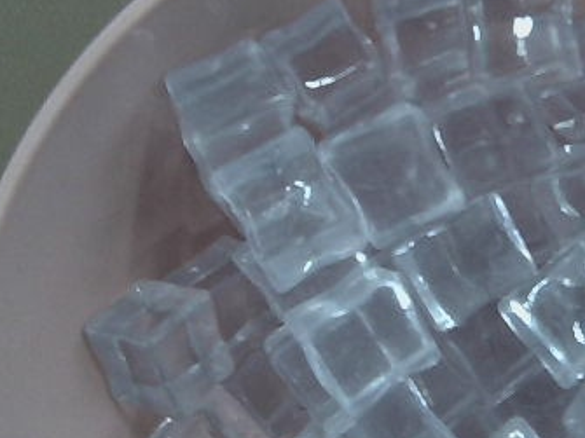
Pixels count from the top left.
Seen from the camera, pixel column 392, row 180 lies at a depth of 171 millimeters.
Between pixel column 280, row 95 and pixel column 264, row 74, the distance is 5 millimeters.
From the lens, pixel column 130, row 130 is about 168 millimeters away.
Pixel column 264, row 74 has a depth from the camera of 171 millimeters.
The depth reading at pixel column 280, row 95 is 172 millimeters.
